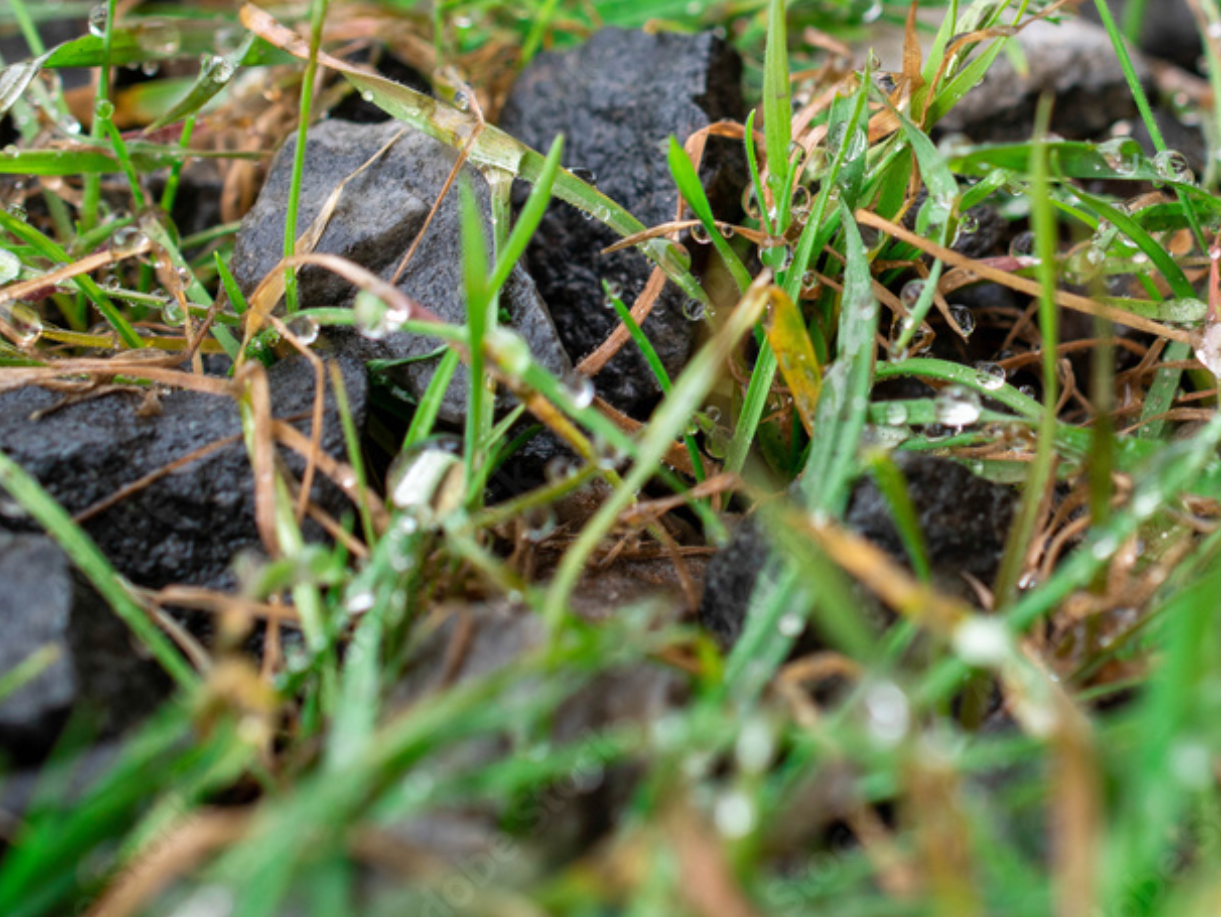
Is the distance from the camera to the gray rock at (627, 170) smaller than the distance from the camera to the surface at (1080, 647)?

No.

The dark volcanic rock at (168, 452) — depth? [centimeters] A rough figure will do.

Approximately 16 cm.

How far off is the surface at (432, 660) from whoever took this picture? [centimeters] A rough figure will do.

Approximately 14 cm.

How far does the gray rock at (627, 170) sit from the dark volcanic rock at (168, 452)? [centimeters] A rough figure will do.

Approximately 4 cm.

